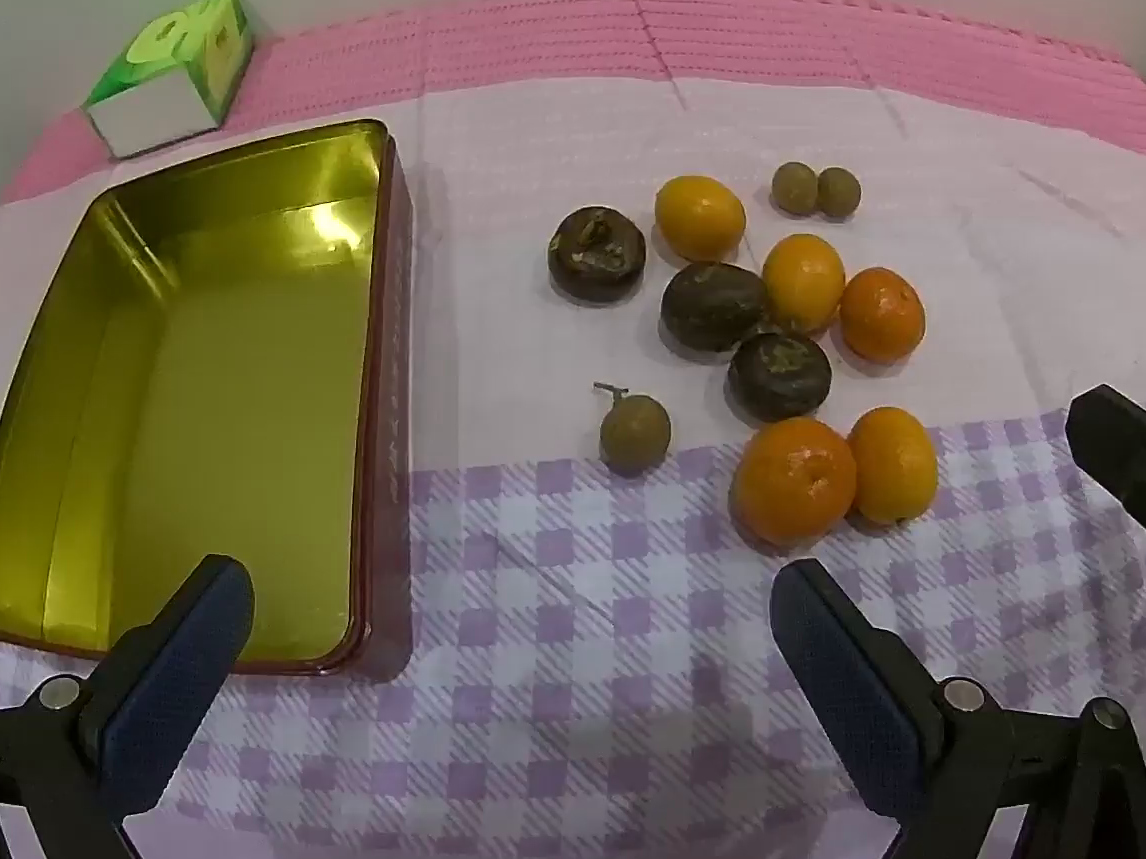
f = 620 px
- If you listed the objects in the order a Hebrew reader scans a line, which comes last, the dark fruit at (598, 252) or the orange fruit at (793, 487)?
- The dark fruit
- Which side of the dark fruit at (598, 252) is the inner side, facing the orange fruit at (793, 487), in the image, left or right?
- Right
